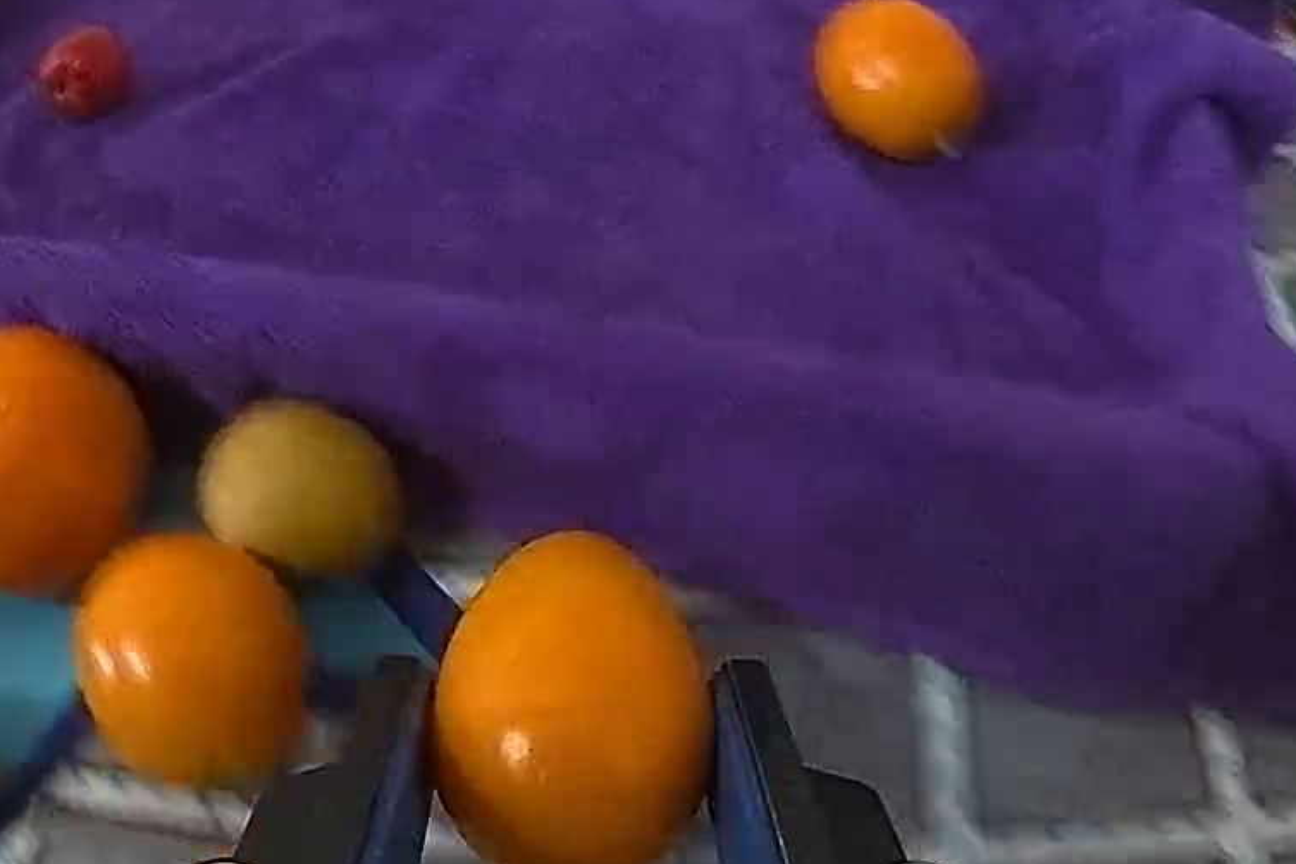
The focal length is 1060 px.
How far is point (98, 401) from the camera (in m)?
0.14
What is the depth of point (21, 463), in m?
0.14
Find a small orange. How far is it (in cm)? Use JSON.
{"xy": [897, 74], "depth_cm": 19.0}
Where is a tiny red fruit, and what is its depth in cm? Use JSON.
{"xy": [85, 67], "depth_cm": 22.5}
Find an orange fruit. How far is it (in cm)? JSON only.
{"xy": [572, 711], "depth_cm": 9.9}
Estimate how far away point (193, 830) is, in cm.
12.9
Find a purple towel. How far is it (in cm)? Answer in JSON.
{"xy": [477, 152], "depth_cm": 21.1}
